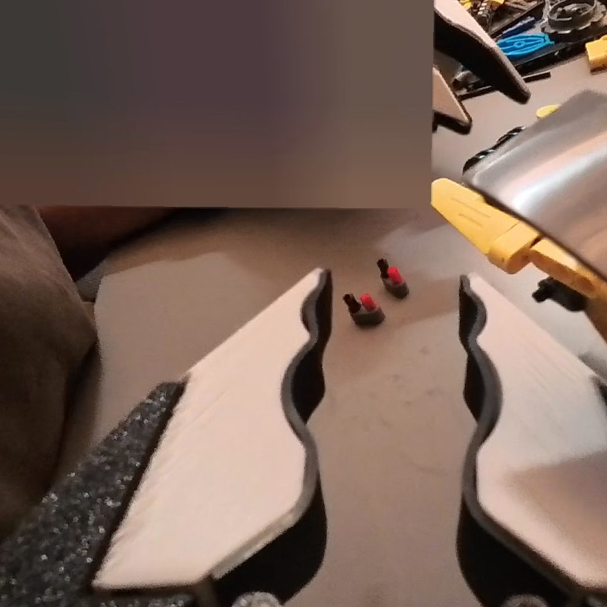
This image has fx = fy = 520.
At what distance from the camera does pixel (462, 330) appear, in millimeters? 132 millimeters.
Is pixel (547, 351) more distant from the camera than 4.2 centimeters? Yes.
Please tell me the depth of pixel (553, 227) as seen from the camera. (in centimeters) 5.8 centimeters.
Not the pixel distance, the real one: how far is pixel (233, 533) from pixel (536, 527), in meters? 0.040 meters.
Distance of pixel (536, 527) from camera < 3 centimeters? No.
